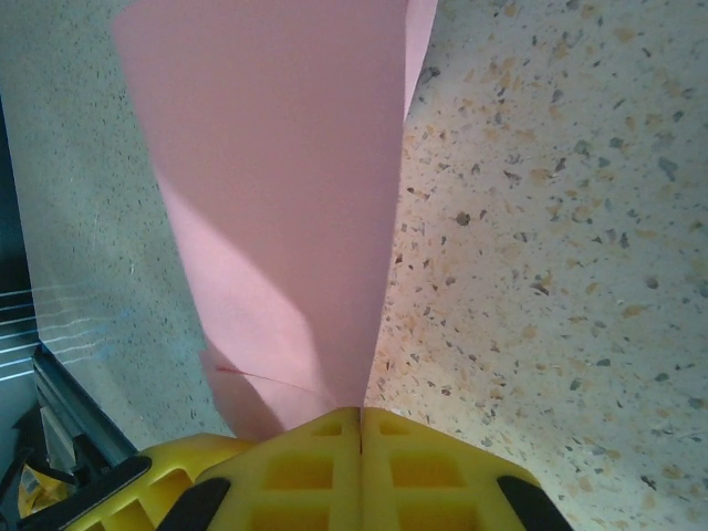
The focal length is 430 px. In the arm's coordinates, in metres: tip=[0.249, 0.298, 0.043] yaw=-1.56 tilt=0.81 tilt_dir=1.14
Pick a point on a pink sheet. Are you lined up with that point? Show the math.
Pink sheet: pixel (269, 102)
Going straight down, the gripper lands at: (447, 383)
Offset right in the picture ≈ -0.051 m
Offset up in the picture ≈ 0.079 m
Picture right, in the arm's axes = (cos(yaw), sin(yaw)) = (cos(-1.56), sin(-1.56)) = (0.011, -1.000)
Picture up, in the arm's axes = (-sin(yaw), cos(yaw)) = (1.000, 0.011)
Move = offset right × picture right + offset up × picture up = -0.051 × (0.011, -1.000) + 0.079 × (1.000, 0.011) = (0.078, 0.052) m
Target = tip + move = (0.249, 0.298) + (0.078, 0.052) = (0.327, 0.350) m
Length of the move = √(0.078² + 0.052²) = 0.094 m
Lined up (within 0.02 m)? 0.094 ≥ 0.02, so no
